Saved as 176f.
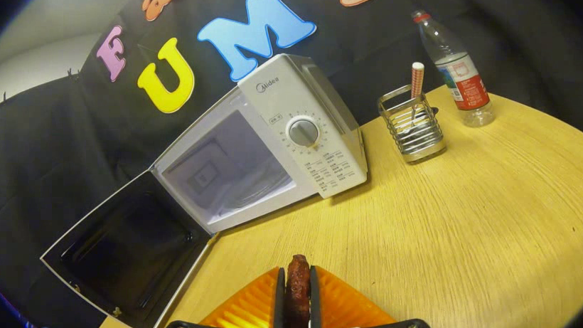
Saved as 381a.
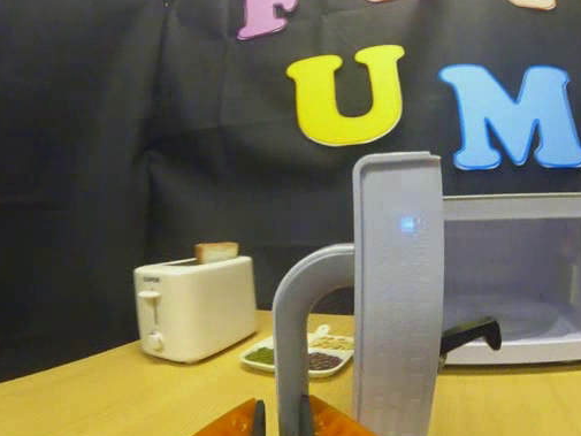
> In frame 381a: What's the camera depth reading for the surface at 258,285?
0.923m
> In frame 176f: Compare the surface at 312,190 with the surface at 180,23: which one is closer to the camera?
The surface at 312,190
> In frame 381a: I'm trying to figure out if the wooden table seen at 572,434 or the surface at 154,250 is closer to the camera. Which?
The wooden table seen at 572,434
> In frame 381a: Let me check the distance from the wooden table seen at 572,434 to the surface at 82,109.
1.158m
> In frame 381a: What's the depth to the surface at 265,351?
0.524m
